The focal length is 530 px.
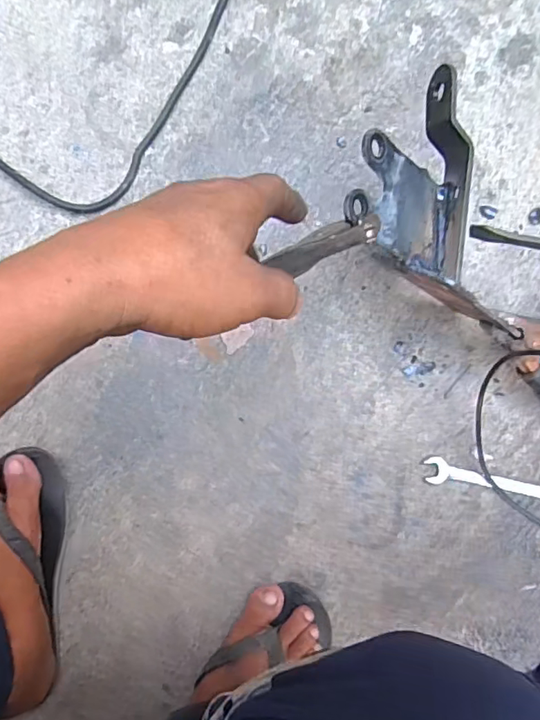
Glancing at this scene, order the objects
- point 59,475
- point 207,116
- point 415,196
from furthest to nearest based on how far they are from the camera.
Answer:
1. point 207,116
2. point 59,475
3. point 415,196

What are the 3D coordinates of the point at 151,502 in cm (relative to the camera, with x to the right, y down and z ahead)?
(-12.1, 14.6, 52.9)

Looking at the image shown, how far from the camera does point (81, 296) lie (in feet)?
0.646

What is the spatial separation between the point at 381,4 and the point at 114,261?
22.34 inches

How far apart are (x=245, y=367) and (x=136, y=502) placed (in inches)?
7.00

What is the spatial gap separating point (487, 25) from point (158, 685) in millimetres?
784

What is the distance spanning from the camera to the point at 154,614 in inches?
20.36

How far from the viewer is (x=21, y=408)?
534 mm

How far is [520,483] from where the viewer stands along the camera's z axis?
0.555m

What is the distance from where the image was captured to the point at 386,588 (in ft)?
1.758

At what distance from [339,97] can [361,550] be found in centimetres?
48.2

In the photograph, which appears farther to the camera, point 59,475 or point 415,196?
point 59,475

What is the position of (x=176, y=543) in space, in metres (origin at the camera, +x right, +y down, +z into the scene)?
(-0.095, 0.187, 0.527)

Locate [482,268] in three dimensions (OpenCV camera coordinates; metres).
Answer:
(0.225, -0.096, 0.580)

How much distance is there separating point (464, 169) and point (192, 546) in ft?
1.407

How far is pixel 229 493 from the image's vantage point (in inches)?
21.08

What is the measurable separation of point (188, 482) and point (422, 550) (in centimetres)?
25.1

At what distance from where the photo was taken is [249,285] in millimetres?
236

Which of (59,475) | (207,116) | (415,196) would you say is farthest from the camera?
(207,116)

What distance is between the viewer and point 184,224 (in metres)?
0.225

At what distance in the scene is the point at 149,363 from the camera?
21.45 inches

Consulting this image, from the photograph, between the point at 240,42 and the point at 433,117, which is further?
the point at 240,42
